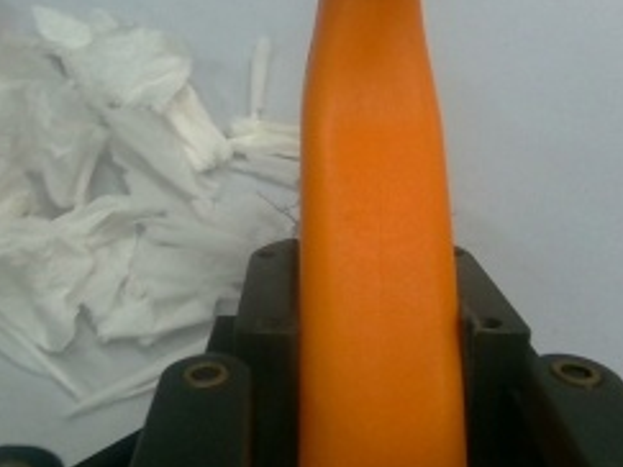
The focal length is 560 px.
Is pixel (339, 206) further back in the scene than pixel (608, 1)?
no
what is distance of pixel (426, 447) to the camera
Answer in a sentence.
The camera is separated from pixel (426, 447) by 0.072 metres.
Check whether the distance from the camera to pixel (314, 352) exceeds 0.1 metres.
no
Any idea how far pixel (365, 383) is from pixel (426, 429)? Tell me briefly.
Straight-line distance, pixel (365, 383) to pixel (426, 429): 0.010 metres.
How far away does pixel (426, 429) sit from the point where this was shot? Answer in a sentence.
The depth of pixel (426, 429) is 0.073 metres.
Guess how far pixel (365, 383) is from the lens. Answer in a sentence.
The estimated depth of pixel (365, 383) from the camera is 0.075 metres.
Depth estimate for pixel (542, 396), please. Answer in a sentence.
From the lens, pixel (542, 396) is about 0.068 metres away.
